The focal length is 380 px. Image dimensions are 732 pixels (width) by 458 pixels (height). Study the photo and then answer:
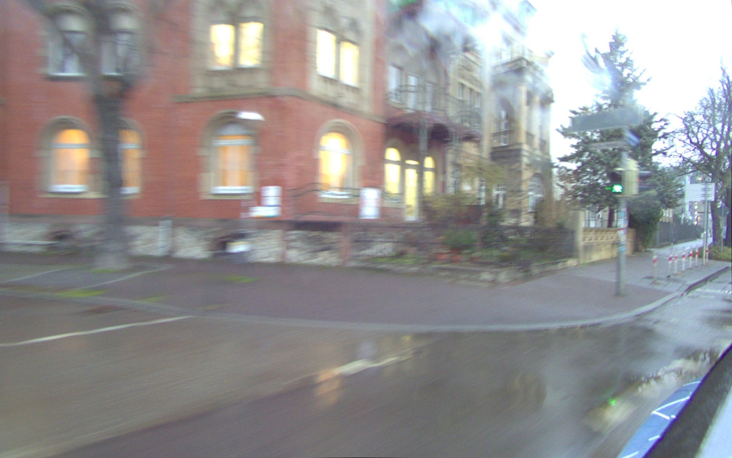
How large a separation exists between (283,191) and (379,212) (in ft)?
14.1

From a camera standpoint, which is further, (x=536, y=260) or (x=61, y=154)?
(x=61, y=154)

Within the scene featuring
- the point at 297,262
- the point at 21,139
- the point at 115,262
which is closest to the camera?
the point at 115,262

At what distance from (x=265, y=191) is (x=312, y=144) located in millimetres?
2110

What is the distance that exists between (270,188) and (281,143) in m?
1.40

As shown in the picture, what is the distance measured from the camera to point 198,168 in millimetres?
12579

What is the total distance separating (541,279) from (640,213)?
18238 millimetres

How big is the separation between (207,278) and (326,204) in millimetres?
5084

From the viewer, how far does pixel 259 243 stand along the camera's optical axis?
1197 centimetres

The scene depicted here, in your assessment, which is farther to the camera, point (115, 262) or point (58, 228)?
point (58, 228)

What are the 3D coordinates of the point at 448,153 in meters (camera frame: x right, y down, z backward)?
(4.23, -3.32, -18.31)

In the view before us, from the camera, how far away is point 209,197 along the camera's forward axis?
1248 centimetres

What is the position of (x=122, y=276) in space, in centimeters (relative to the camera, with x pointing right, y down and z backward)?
(-560, 116, -889)

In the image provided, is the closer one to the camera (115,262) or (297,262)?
(115,262)

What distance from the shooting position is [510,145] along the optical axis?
2077cm

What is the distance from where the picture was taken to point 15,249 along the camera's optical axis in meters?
13.7

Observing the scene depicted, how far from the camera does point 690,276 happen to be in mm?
11972

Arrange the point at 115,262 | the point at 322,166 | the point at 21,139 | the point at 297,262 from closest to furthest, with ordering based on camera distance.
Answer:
the point at 115,262, the point at 297,262, the point at 322,166, the point at 21,139

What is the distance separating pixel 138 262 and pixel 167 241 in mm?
1860

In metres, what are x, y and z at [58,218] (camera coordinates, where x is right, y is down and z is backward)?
(-10.80, -0.21, -13.53)

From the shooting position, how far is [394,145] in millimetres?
15856

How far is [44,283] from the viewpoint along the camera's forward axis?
793 centimetres

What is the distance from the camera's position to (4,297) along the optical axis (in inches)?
271
